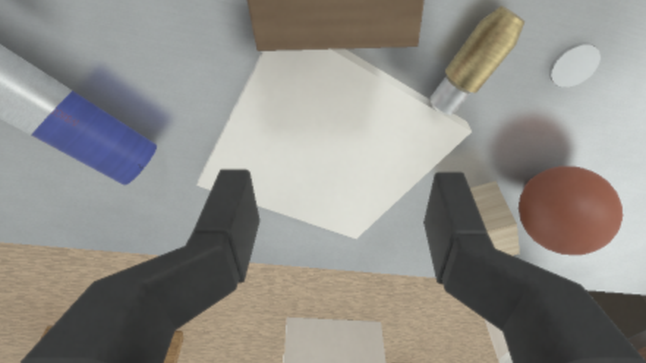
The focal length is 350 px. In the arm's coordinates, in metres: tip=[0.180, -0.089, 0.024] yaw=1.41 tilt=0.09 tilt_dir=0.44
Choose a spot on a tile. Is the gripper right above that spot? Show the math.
Tile: pixel (330, 138)
Where the gripper would land: (338, 124)
Error right in the picture: about -0.003 m
Error up in the picture: about -0.008 m
Picture right, in the arm's axes = (cos(yaw), sin(yaw)) = (cos(1.41), sin(1.41)) = (0.160, 0.987)
Picture up, in the arm's axes = (-sin(yaw), cos(yaw)) = (-0.987, 0.160)
Move = error right * picture right + error up * picture up = -0.003 * (0.160, 0.987) + (-0.008) * (-0.987, 0.160) = (0.007, -0.004) m
Goal = tip + move = (0.180, -0.089) + (0.007, -0.004) = (0.187, -0.093) m
Distance to move = sqrt(0.007^2 + (-0.004)^2) = 0.008 m
Lined up (within 0.02 m)? 0.008 < 0.02, so yes
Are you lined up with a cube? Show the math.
Cube: pixel (497, 217)
Where the gripper would land: (338, 124)
Error right in the picture: about 0.076 m
Error up in the picture: about -0.046 m
Picture right, in the arm's axes = (cos(yaw), sin(yaw)) = (cos(1.41), sin(1.41)) = (0.160, 0.987)
Picture up, in the arm's axes = (-sin(yaw), cos(yaw)) = (-0.987, 0.160)
Move = error right * picture right + error up * picture up = 0.076 * (0.160, 0.987) + (-0.046) * (-0.987, 0.160) = (0.058, 0.068) m
Goal = tip + move = (0.180, -0.089) + (0.058, 0.068) = (0.238, -0.021) m
Distance to move = sqrt(0.058^2 + 0.068^2) = 0.089 m
Lined up (within 0.02 m)? 0.089 >= 0.02, so no
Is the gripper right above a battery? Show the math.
Battery: pixel (56, 114)
Where the gripper would land: (338, 124)
Error right in the picture: about -0.097 m
Error up in the picture: about 0.014 m
Picture right, in the arm's axes = (cos(yaw), sin(yaw)) = (cos(1.41), sin(1.41)) = (0.160, 0.987)
Picture up, in the arm's axes = (-sin(yaw), cos(yaw)) = (-0.987, 0.160)
Move = error right * picture right + error up * picture up = -0.097 * (0.160, 0.987) + 0.014 * (-0.987, 0.160) = (-0.029, -0.093) m
Goal = tip + move = (0.180, -0.089) + (-0.029, -0.093) = (0.151, -0.182) m
Distance to move = sqrt((-0.029)^2 + (-0.093)^2) = 0.097 m
Lined up (within 0.02 m)? 0.097 >= 0.02, so no
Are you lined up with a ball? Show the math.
Ball: pixel (570, 210)
Where the gripper would land: (338, 124)
Error right in the picture: about 0.100 m
Error up in the picture: about -0.028 m
Picture right, in the arm's axes = (cos(yaw), sin(yaw)) = (cos(1.41), sin(1.41)) = (0.160, 0.987)
Picture up, in the arm's axes = (-sin(yaw), cos(yaw)) = (-0.987, 0.160)
Move = error right * picture right + error up * picture up = 0.100 * (0.160, 0.987) + (-0.028) * (-0.987, 0.160) = (0.044, 0.094) m
Goal = tip + move = (0.180, -0.089) + (0.044, 0.094) = (0.224, 0.005) m
Distance to move = sqrt(0.044^2 + 0.094^2) = 0.104 m
Lined up (within 0.02 m)? 0.104 >= 0.02, so no
